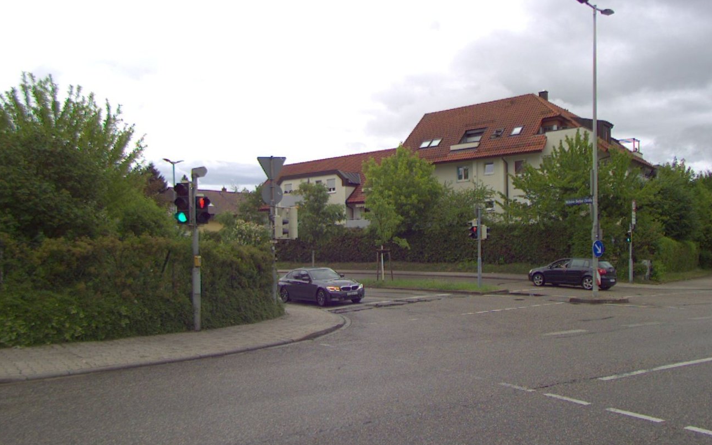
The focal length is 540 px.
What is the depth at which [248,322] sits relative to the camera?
11.6 metres

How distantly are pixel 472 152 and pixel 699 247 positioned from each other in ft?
77.6

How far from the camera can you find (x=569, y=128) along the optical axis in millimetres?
41021

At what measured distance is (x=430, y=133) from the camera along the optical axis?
51.0m

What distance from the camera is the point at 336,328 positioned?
11.8 m

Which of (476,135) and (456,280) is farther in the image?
(476,135)

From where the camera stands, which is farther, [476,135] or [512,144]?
[476,135]

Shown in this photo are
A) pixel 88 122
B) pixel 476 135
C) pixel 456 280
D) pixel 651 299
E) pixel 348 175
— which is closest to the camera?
pixel 88 122

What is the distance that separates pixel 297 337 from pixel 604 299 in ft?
41.9

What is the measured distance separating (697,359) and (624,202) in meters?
29.8

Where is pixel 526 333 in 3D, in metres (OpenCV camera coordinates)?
(3.32, 2.09, 10.67)

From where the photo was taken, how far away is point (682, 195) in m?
40.7

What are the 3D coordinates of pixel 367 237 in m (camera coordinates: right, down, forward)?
(0.89, 1.21, 44.39)

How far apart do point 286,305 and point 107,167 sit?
7651 millimetres

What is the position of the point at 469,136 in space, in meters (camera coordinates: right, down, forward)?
(10.08, -7.27, 49.12)

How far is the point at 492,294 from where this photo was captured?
20.6m

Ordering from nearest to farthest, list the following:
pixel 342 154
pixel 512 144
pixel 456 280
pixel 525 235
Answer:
pixel 456 280, pixel 525 235, pixel 512 144, pixel 342 154

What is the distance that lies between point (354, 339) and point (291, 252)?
39990 mm

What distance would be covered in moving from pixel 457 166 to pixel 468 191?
9957mm

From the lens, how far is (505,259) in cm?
3643

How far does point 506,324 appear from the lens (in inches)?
477

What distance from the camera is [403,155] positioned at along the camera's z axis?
144 ft
